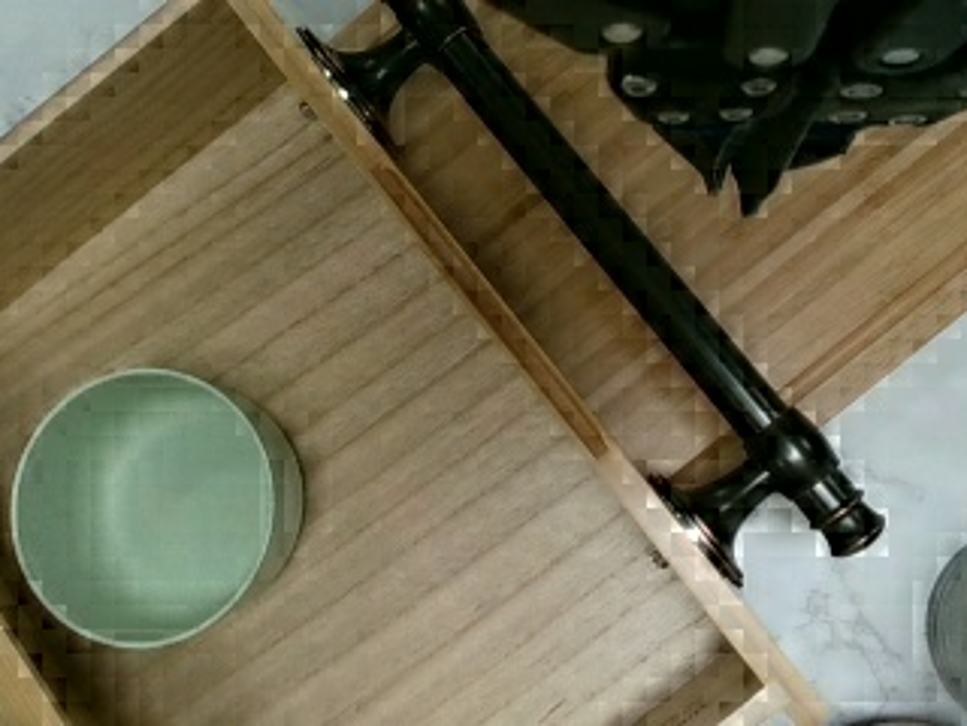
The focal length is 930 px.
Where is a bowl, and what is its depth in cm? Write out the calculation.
Location: (146, 506)
Edge pixels: (74, 394), (225, 609)
Size in pixels = sqrt((225 - 74)^2 + (609 - 394)^2) = 263 px
Actual size ≈ 11.1 cm
Depth = focal length * actual size / size in pixels = 930 * 11.1 / 263 = 39.3 cm
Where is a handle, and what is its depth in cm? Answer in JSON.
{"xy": [624, 258], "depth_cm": 37.0}
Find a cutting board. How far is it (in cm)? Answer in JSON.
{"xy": [877, 258], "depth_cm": 43.4}
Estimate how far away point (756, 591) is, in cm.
43.8
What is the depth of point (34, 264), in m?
0.436
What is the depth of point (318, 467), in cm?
42.8
